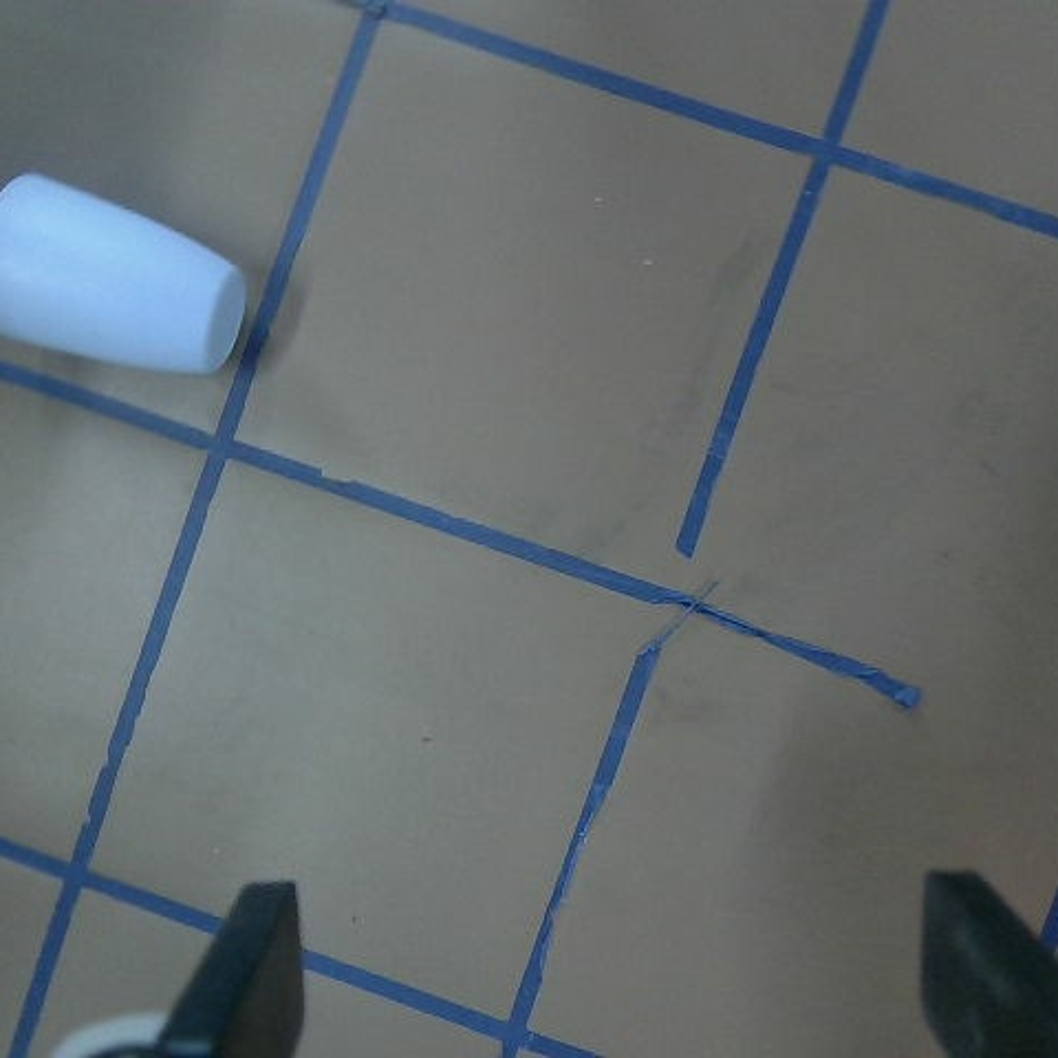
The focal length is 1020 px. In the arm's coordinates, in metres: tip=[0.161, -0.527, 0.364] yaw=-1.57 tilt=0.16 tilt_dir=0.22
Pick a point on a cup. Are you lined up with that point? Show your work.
Cup: pixel (76, 274)
Going straight down, the gripper lands at: (586, 682)
Error right in the picture ≈ -0.226 m
Error up in the picture ≈ 0.196 m
Picture right, in the arm's axes = (cos(yaw), sin(yaw)) = (cos(-1.57), sin(-1.57)) = (0.001, -1.000)
Picture up, in the arm's axes = (-sin(yaw), cos(yaw)) = (1.000, 0.001)
Move = error right * picture right + error up * picture up = -0.226 * (0.001, -1.000) + 0.196 * (1.000, 0.001) = (0.196, 0.226) m
New position = tip + move = (0.161, -0.527) + (0.196, 0.226) = (0.357, -0.301) m
Length of the move = sqrt(0.196^2 + 0.226^2) = 0.299 m
Lined up (within 0.02 m)? 0.299 >= 0.02, so no
